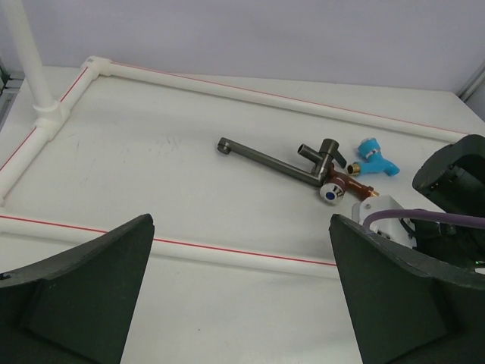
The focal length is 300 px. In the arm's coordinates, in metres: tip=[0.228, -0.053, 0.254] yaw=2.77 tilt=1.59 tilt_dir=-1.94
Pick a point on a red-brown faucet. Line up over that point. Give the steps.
Red-brown faucet: pixel (344, 185)
Spot straight below the gripper: (202, 343)
Offset right in the picture ~ 0.219 m
Offset up in the picture ~ 0.251 m
Picture right, in the arm's axes = (cos(yaw), sin(yaw)) = (cos(2.77), sin(2.77)) = (-0.932, 0.363)
Picture up, in the arm's axes = (-sin(yaw), cos(yaw)) = (-0.363, -0.932)
Move = offset right * picture right + offset up * picture up = 0.219 * (-0.932, 0.363) + 0.251 * (-0.363, -0.932) = (-0.295, -0.154) m
New position = tip + move = (0.228, -0.053) + (-0.295, -0.154) = (-0.067, -0.207) m
Distance to move = sqrt((-0.295)**2 + (-0.154)**2) = 0.333 m
Already lined up (within 0.02 m)? 0.333 >= 0.02, so no
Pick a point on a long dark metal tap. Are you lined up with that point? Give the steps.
Long dark metal tap: pixel (276, 161)
Spot straight below the gripper: (202, 343)
Offset right in the picture ~ 0.101 m
Offset up in the picture ~ 0.291 m
Picture right, in the arm's axes = (cos(yaw), sin(yaw)) = (cos(2.77), sin(2.77)) = (-0.932, 0.363)
Picture up, in the arm's axes = (-sin(yaw), cos(yaw)) = (-0.363, -0.932)
Move = offset right * picture right + offset up * picture up = 0.101 * (-0.932, 0.363) + 0.291 * (-0.363, -0.932) = (-0.200, -0.235) m
New position = tip + move = (0.228, -0.053) + (-0.200, -0.235) = (0.028, -0.288) m
Distance to move = sqrt((-0.200)**2 + (-0.235)**2) = 0.309 m
Lined up (within 0.02 m)? 0.309 >= 0.02, so no
